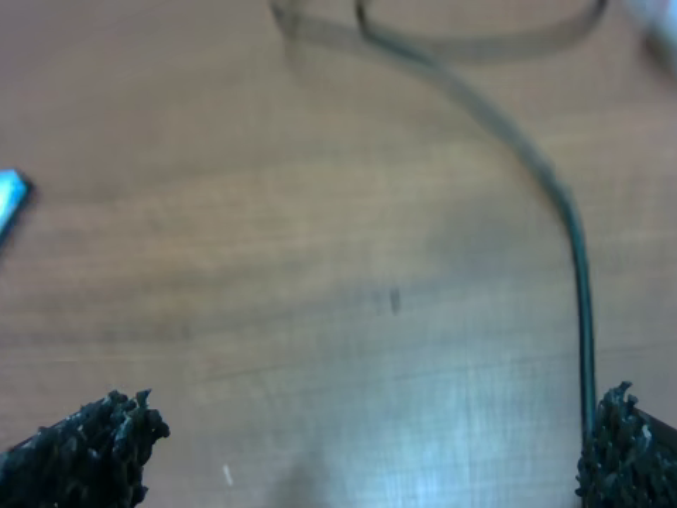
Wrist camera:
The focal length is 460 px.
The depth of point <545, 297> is 0.164 m.
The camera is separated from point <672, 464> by 0.067 m.
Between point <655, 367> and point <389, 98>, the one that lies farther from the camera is point <389, 98>.
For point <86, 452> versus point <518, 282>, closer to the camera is point <86, 452>.
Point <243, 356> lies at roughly 0.183 m from the camera.
